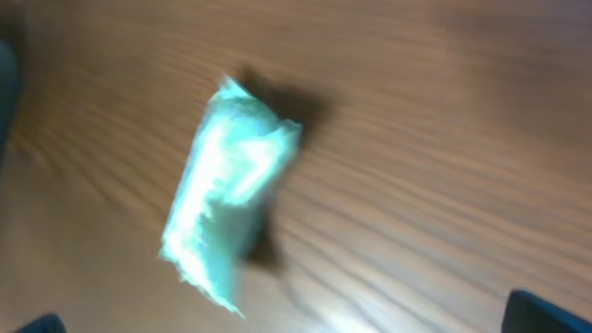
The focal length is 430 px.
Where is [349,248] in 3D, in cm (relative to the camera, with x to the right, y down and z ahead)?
(2.9, 4.5, 23.3)

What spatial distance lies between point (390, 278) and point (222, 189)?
3.92 inches

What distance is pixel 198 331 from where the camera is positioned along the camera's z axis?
282 millimetres

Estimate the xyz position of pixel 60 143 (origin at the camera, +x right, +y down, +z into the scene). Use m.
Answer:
(-0.204, -0.020, 0.359)

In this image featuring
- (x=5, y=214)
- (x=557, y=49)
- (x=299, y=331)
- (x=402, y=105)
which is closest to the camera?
(x=557, y=49)

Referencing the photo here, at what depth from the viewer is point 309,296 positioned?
0.243 meters

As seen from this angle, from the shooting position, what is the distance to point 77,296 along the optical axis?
13.56 inches

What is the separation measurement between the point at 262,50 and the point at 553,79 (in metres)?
0.154

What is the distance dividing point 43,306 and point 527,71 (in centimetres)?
41.1

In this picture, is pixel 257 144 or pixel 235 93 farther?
pixel 235 93

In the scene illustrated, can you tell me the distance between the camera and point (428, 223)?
214 millimetres

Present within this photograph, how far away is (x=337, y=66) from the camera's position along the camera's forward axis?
239 mm

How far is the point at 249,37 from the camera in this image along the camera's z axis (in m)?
0.267

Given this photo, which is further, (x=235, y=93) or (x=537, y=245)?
(x=235, y=93)

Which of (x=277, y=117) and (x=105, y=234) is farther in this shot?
(x=105, y=234)

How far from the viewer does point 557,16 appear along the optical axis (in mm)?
192

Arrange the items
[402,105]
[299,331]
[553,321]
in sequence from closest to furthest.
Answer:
1. [553,321]
2. [402,105]
3. [299,331]

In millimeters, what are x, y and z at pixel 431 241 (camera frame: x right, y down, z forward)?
(67, 37, 213)

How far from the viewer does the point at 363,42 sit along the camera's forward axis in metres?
0.232

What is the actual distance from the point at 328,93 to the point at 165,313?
0.630 ft

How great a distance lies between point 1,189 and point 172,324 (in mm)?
249

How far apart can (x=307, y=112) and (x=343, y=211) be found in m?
0.061

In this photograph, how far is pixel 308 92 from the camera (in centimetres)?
24.7
